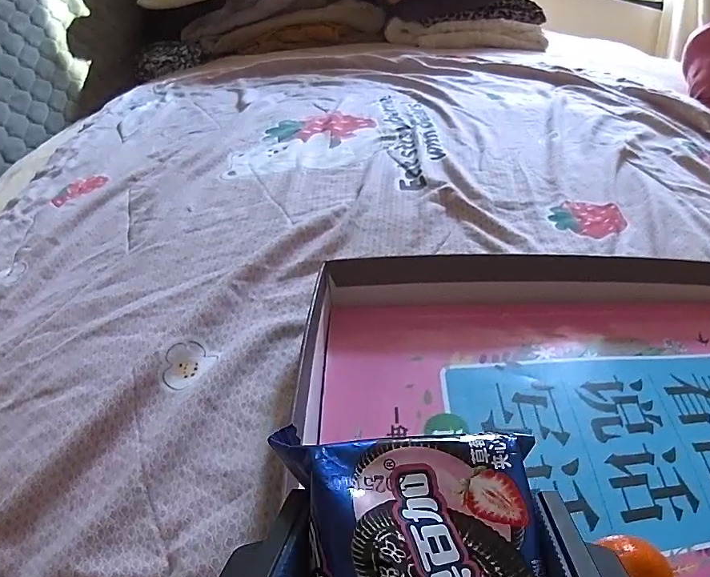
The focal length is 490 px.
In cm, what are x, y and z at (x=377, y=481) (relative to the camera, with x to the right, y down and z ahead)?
(0.4, 4.1, 10.0)

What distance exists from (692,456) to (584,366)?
7.4 cm

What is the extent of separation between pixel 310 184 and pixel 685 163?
0.403 m

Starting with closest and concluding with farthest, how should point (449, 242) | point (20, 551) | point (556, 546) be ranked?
point (556, 546)
point (20, 551)
point (449, 242)

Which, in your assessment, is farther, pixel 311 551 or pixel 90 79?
pixel 90 79

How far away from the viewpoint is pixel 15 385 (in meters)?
0.246

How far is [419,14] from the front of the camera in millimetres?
1003

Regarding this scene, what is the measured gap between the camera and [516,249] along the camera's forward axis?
33.0cm

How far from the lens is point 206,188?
1.379 ft

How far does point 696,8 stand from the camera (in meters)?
1.949

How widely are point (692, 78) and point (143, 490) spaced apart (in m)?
0.982

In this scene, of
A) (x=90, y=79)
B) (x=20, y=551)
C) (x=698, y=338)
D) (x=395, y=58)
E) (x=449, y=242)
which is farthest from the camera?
(x=90, y=79)

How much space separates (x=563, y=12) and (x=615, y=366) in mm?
2818

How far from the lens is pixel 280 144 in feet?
1.602

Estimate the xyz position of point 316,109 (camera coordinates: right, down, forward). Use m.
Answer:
(-0.051, -0.218, 0.573)

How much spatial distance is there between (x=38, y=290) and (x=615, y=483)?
15.48 inches

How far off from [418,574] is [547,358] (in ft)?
0.584

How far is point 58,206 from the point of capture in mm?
435

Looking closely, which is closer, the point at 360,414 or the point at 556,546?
the point at 556,546

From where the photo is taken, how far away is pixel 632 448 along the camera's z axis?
0.185 metres

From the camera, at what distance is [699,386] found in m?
0.211

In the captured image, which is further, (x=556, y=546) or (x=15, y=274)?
(x=15, y=274)

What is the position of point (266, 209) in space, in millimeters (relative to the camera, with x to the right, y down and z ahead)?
(-69, -63, 381)
